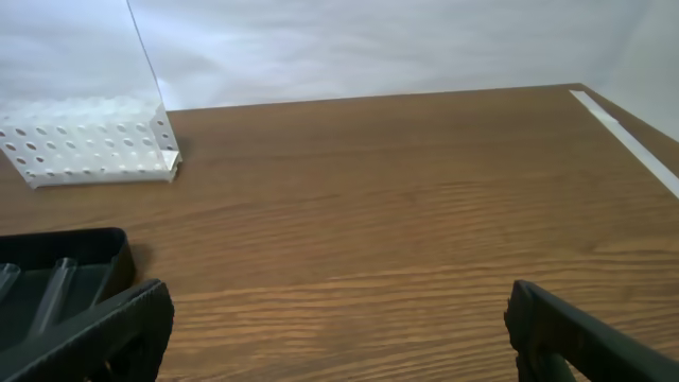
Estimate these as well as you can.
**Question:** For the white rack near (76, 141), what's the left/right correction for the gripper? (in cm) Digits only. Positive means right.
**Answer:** -32.6

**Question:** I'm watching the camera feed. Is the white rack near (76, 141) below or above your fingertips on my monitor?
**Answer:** above

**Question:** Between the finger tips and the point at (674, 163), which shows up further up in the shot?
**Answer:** the point at (674, 163)

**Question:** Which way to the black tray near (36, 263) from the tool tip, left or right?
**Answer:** left

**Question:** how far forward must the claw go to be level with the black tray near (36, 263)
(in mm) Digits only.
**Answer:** 148

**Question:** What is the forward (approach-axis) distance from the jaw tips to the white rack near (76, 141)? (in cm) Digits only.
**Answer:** 28.1

